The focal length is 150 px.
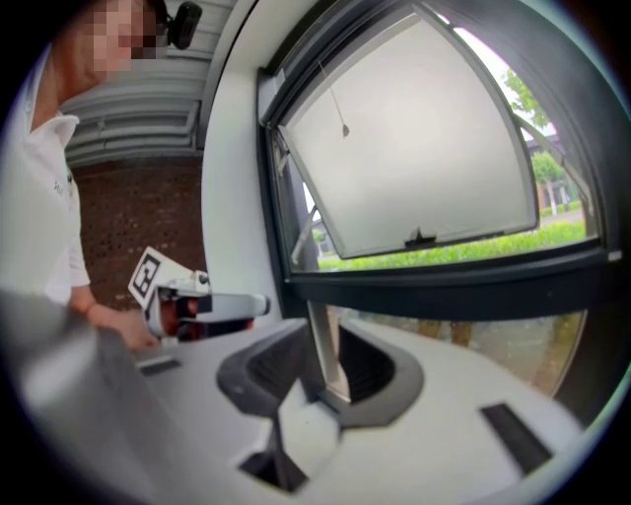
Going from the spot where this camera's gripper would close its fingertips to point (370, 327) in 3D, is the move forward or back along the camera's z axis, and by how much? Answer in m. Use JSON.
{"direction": "back", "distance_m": 0.028}

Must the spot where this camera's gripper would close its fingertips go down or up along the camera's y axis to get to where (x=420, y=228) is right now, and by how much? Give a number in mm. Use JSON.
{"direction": "up", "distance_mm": 125}

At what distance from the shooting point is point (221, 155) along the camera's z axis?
0.51 m

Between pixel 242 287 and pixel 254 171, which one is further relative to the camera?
pixel 254 171

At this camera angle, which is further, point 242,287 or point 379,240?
point 379,240

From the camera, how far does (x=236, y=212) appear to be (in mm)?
538

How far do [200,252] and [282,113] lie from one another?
1458mm

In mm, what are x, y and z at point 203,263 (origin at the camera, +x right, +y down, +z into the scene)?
(-1182, 161, 1301)

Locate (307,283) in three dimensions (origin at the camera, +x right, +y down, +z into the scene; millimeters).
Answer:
(-37, 114, 471)

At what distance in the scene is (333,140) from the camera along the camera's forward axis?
0.54 m

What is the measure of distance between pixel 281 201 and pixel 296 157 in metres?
0.27

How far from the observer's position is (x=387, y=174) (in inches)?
18.59

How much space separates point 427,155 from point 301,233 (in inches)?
22.08

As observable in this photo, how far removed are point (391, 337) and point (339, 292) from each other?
0.32 m

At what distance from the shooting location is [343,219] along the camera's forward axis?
699 millimetres

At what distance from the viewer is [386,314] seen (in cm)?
28.2

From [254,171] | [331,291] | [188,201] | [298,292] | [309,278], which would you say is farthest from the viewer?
[188,201]

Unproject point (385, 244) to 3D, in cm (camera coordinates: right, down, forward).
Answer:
(28.7, -1.8, 60.1)

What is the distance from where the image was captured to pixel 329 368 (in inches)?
26.14

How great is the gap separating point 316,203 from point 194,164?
1746 millimetres

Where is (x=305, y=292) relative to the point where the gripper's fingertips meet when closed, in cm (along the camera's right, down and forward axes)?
(-3.9, 9.9, 39.2)

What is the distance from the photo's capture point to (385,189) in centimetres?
50.8

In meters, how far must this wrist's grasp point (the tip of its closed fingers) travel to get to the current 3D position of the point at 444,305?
0.24

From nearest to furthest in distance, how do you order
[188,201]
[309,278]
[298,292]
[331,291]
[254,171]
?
[331,291] → [309,278] → [298,292] → [254,171] → [188,201]

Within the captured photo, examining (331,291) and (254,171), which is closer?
(331,291)

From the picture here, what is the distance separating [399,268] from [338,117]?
0.60m

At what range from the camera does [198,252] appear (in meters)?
1.28
